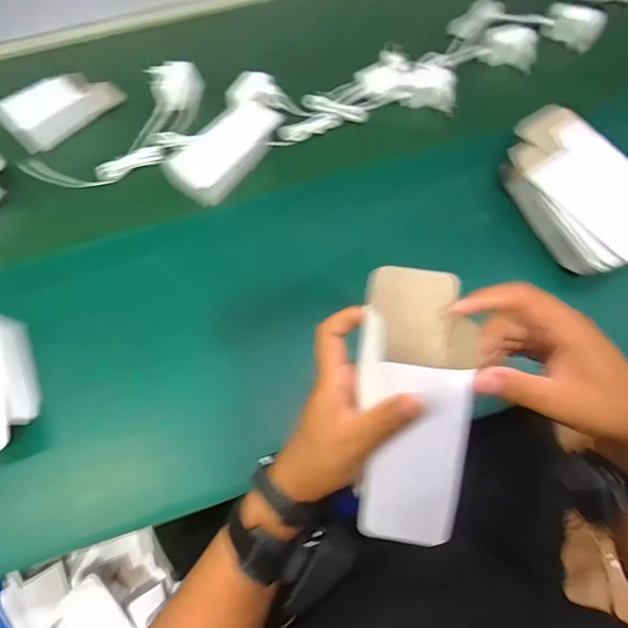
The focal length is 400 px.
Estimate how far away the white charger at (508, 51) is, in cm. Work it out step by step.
Opposite edges: (480, 42), (537, 53)
Real size ≈ 8.3 cm
Apparent size = √((537 − 480)² + (53 − 42)²) = 58 px
Distance from the camera = focal length × real size / apparent size = 400 × 8.3 / 58 = 57.2 cm
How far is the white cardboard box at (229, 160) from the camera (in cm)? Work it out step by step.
Opposite edges: (181, 192), (267, 107)
Real size ≈ 15.9 cm
Apparent size = √((267 − 181)² + (192 − 107)²) = 121 px
Distance from the camera = focal length × real size / apparent size = 400 × 15.9 / 121 = 52.6 cm
